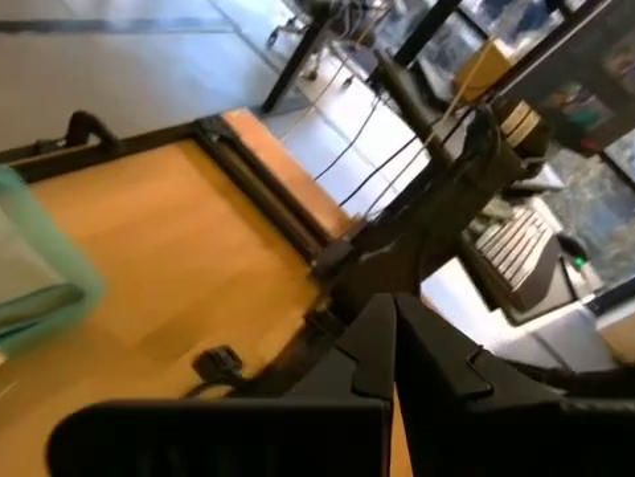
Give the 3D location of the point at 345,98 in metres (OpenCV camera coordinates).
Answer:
(0.211, -1.001, 3.071)

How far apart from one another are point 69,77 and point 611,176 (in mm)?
3292

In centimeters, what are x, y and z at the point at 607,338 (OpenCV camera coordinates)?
(211.2, 72.6, 292.0)

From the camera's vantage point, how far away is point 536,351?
2.419 metres

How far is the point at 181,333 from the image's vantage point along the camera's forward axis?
1.804 ft

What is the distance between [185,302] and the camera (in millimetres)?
578

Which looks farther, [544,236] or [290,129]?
[290,129]

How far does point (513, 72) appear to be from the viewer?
0.835 meters

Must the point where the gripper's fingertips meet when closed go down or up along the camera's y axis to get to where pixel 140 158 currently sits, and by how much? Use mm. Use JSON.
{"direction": "up", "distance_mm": 143}

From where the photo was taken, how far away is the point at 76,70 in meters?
1.891

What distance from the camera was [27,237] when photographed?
1.625ft

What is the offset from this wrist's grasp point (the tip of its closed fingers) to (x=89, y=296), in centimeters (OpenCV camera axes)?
(-25.2, 3.9, 34.8)

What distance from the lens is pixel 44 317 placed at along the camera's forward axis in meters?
0.426

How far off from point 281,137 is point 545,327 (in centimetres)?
204.4

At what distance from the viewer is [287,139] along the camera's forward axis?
243.5cm

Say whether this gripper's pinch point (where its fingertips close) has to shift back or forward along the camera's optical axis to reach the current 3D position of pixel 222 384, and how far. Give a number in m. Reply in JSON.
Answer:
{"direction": "forward", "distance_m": 0.405}

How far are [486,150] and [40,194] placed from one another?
53.3 centimetres

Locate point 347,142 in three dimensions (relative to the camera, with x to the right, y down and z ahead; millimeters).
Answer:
(198, -615, 2750)

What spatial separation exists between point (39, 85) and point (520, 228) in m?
1.829

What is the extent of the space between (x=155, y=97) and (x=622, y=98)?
187.3cm

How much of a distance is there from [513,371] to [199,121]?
78.6cm

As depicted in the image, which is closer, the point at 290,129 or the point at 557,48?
the point at 557,48

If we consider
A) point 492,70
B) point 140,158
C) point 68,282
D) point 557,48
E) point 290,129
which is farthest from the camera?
point 290,129

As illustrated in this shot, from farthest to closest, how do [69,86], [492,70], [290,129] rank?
[290,129]
[69,86]
[492,70]

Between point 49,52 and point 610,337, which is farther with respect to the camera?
point 610,337

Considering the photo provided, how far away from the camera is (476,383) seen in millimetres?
61

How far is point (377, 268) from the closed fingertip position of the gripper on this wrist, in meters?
0.321
